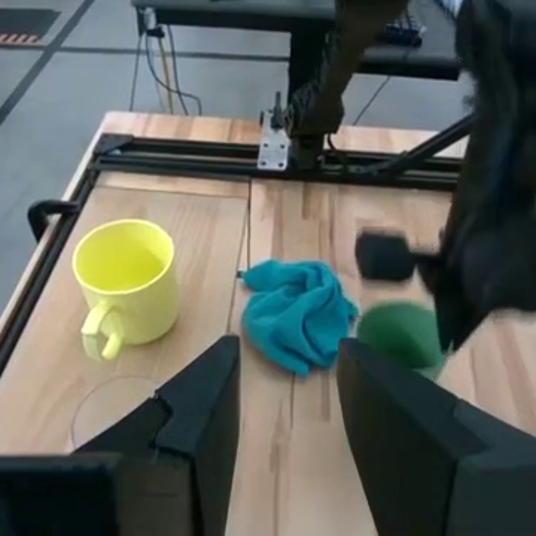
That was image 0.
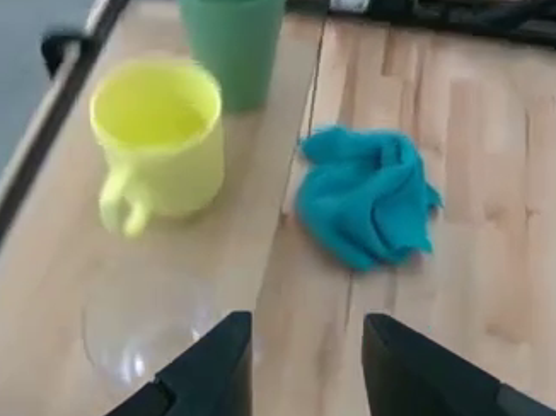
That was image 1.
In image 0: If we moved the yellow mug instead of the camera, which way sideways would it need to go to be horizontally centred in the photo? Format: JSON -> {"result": "right"}
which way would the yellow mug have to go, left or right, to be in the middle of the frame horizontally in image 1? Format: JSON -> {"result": "right"}
